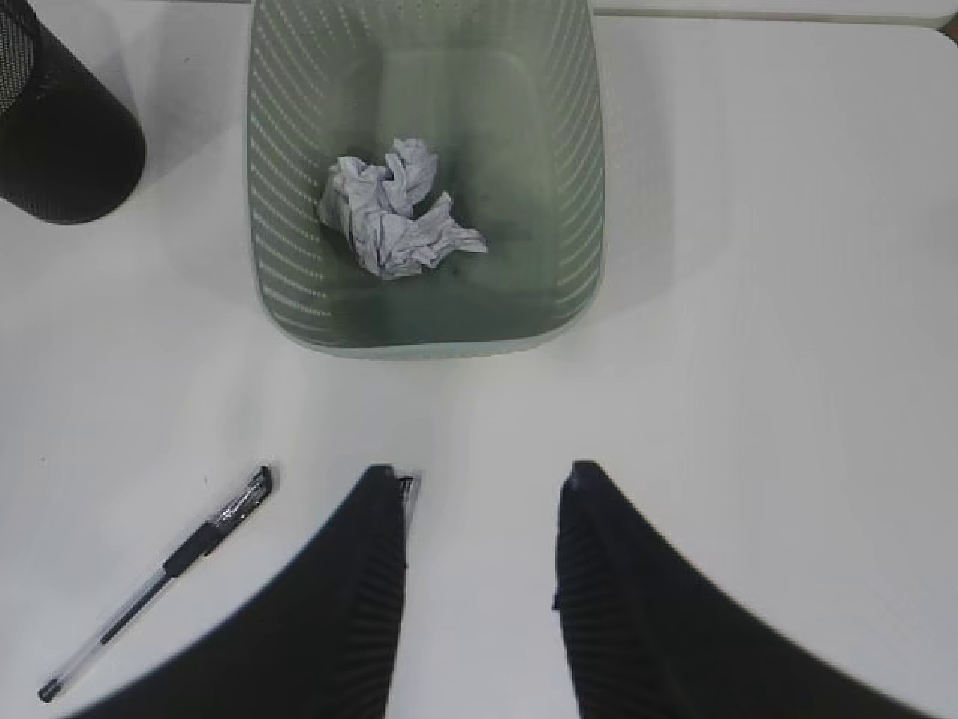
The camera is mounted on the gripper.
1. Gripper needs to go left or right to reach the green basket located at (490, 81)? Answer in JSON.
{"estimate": "right"}
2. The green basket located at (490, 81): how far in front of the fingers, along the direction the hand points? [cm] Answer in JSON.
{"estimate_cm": 33.9}
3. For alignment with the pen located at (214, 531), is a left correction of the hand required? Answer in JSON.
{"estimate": true}
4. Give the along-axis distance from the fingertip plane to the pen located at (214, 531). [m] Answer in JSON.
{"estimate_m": 0.200}
